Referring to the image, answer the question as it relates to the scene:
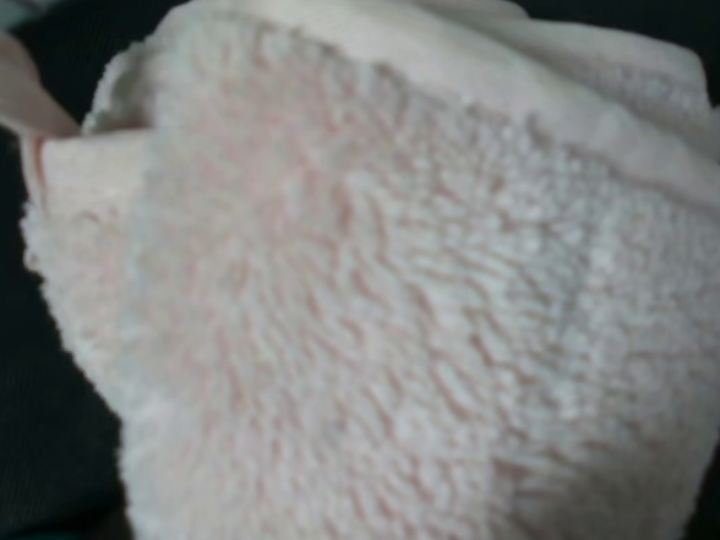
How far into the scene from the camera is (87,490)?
0.804 ft

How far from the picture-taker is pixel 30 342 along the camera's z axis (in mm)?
245

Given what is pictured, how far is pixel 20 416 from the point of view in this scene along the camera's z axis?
246 millimetres

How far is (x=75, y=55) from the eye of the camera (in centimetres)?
24.3

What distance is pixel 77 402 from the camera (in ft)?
0.801

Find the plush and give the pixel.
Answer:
(396, 305)

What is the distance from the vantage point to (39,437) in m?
0.246

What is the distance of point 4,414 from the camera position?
0.808 feet

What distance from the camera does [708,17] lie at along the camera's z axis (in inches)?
8.80

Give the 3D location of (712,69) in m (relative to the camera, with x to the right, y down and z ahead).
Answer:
(0.105, -0.060, 0.224)

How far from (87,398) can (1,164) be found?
0.265 ft

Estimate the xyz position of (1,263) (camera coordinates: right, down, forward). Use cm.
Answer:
(-11.7, -0.2, 24.4)
